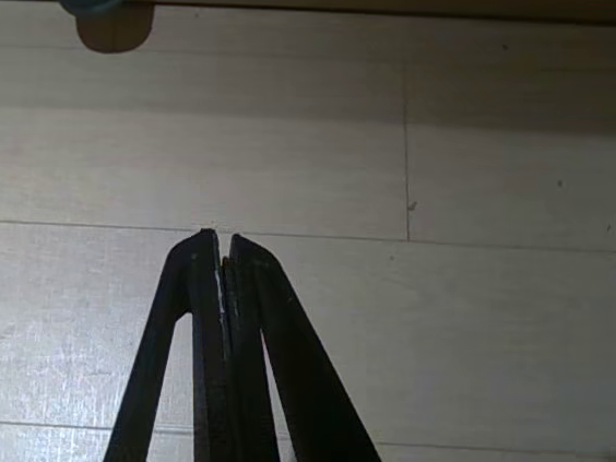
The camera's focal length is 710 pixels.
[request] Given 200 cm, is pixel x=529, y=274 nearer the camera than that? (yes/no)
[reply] Yes
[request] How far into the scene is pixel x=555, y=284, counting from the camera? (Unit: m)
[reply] 0.764 m
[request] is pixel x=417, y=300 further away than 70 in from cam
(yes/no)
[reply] No
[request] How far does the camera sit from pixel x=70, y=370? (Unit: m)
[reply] 0.650 m
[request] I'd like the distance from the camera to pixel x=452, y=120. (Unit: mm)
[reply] 798 mm
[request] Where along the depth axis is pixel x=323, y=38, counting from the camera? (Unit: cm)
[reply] 80.1 cm
